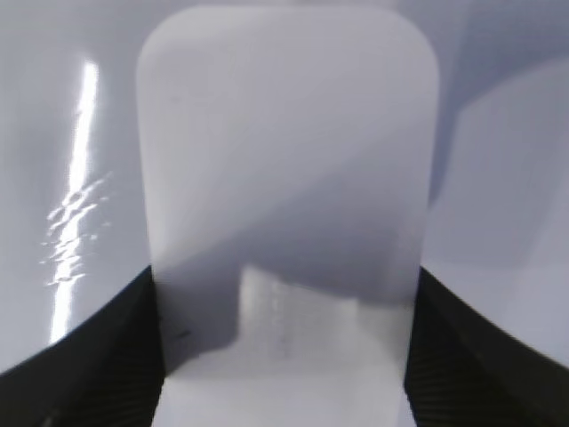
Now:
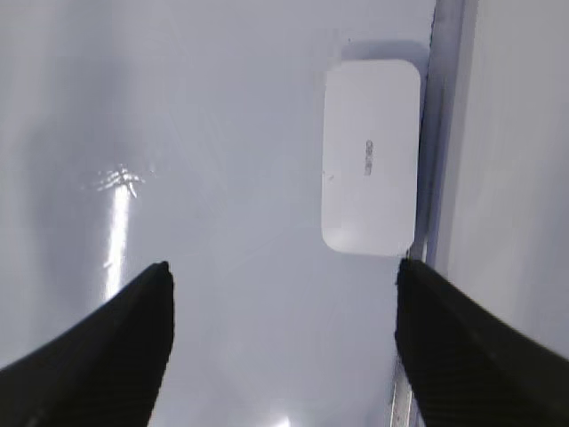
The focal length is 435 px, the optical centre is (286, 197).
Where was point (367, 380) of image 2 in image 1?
out of view
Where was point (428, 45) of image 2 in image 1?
out of view
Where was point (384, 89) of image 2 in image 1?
out of view
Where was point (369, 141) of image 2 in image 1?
out of view
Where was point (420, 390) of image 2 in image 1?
on the gripper
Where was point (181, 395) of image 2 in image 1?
out of view
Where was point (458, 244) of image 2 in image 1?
out of view
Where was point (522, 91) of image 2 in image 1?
out of view
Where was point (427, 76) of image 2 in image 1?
out of view
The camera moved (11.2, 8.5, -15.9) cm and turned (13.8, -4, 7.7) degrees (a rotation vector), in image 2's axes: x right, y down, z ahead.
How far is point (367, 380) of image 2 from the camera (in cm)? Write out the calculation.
Same point in image 1: out of view, so can't triangulate
Estimated depth ≈ 32.0 cm
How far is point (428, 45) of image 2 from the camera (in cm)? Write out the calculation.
Same point in image 1: out of view, so can't triangulate
Estimated depth ≈ 30.1 cm
